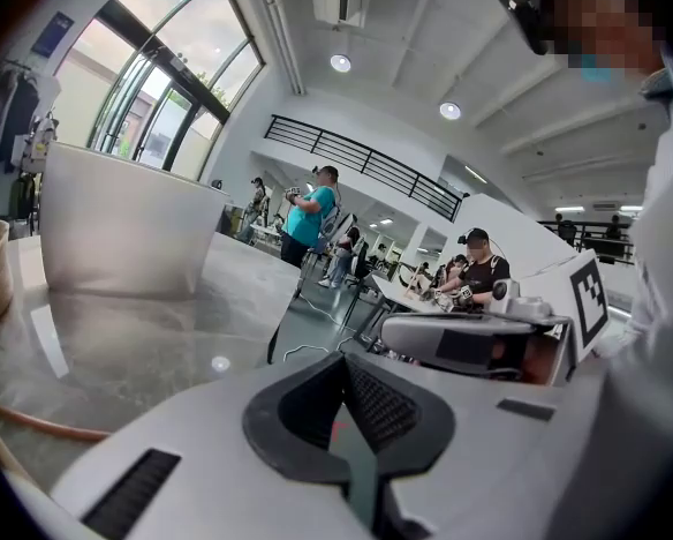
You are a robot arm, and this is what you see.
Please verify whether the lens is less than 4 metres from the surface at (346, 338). Yes
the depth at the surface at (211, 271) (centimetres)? 48.7 centimetres
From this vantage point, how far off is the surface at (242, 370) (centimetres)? 24.0 centimetres
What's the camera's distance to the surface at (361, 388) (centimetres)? 9.1 centimetres
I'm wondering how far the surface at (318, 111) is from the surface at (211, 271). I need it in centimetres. 597.7 centimetres
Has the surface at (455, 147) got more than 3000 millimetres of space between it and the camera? Yes
